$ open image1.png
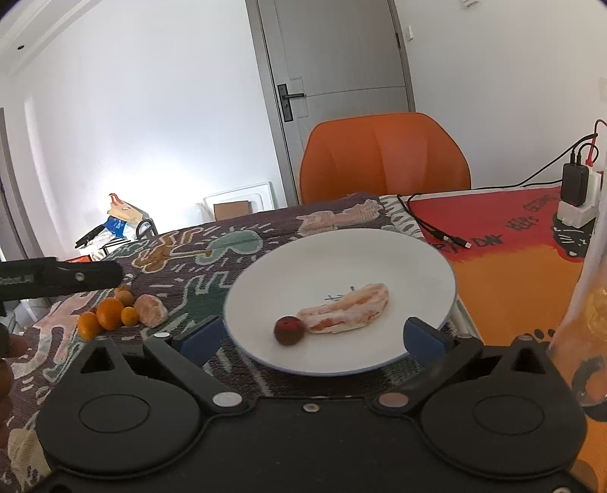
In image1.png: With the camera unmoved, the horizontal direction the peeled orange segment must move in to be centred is right.
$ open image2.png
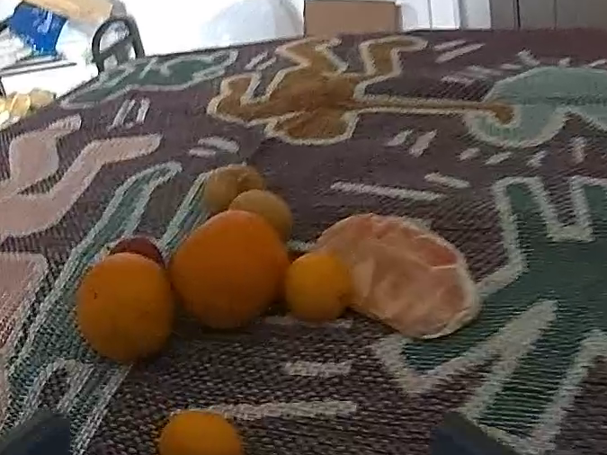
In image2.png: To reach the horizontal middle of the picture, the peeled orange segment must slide left.
